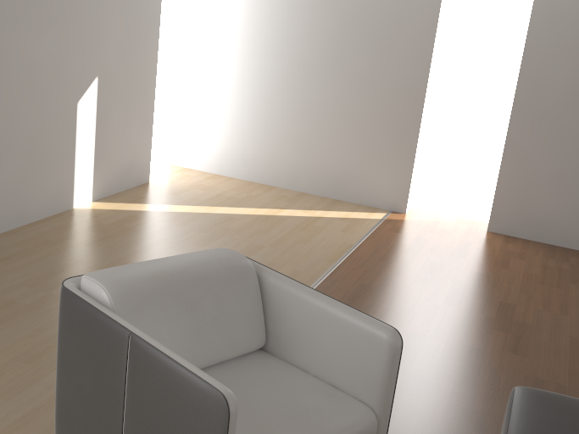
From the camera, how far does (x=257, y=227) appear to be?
5576 millimetres

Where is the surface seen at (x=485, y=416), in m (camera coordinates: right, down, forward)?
(0.87, 0.89, 3.30)

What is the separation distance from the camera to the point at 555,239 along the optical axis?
6059mm

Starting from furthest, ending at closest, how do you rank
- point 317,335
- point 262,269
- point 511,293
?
point 511,293 > point 262,269 > point 317,335

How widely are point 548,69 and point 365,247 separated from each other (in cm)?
204

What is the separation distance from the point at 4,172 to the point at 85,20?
1.20 metres

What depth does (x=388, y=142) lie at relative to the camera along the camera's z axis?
6370 millimetres

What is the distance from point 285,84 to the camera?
6575 mm

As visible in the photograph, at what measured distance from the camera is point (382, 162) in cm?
643

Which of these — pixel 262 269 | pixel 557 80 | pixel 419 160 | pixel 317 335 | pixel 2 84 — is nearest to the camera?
pixel 317 335

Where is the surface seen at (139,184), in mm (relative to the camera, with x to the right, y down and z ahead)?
(-1245, -271, 6314)

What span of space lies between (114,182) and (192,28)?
1708 millimetres

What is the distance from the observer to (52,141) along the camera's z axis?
16.8 feet

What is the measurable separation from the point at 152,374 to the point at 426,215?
4618mm

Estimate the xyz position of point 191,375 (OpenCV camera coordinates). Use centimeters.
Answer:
(-27, 43, 205)

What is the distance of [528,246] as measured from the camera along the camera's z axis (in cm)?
596

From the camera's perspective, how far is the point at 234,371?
2.68 metres

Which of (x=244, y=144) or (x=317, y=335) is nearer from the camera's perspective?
(x=317, y=335)

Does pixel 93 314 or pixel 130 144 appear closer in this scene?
pixel 93 314

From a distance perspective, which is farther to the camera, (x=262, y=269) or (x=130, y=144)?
(x=130, y=144)

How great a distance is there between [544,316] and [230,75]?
3565mm

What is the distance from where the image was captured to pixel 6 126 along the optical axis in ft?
15.3

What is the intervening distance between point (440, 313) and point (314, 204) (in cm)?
222
